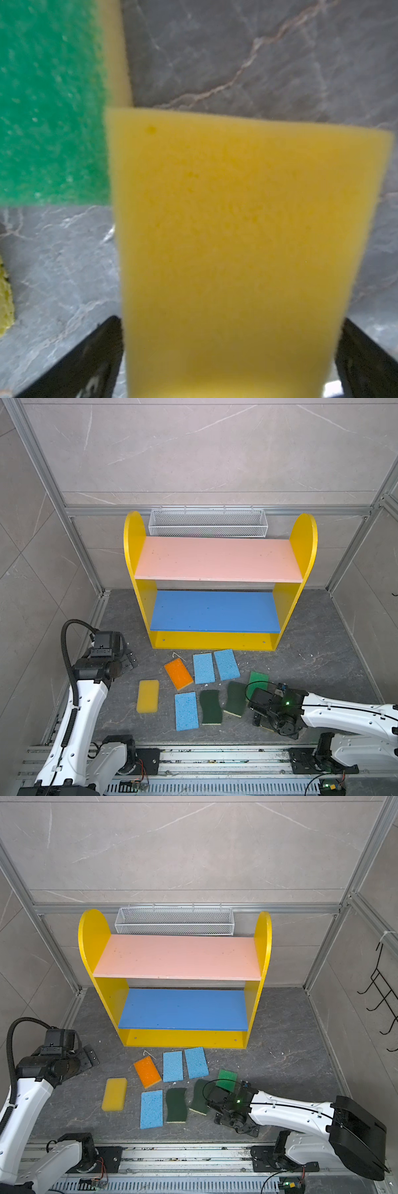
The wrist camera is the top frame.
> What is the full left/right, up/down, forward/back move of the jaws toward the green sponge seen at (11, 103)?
left by 5.7 cm, up by 8.2 cm, forward by 0.4 cm
